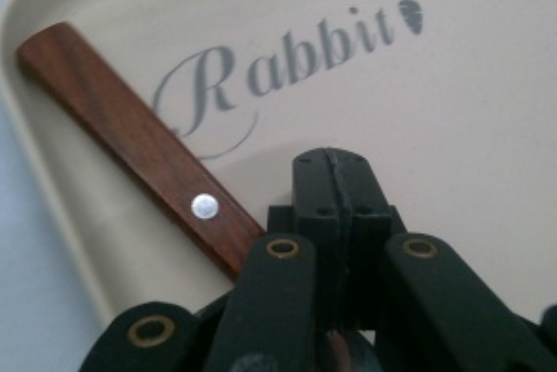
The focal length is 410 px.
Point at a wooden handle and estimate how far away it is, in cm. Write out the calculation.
Location: (57, 55)
Opposite edges: (123, 166), (163, 126)
Size in the image = sqrt((163 - 123)^2 + (166 - 126)^2) = 57 px
Actual size ≈ 1.4 cm
Distance = focal length * actual size / size in the image = 410 * 1.4 / 57 = 10.1 cm
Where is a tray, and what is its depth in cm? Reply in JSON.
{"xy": [484, 69], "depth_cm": 14.1}
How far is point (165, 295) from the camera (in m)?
0.10
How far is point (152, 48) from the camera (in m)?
0.12
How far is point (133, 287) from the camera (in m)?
0.10
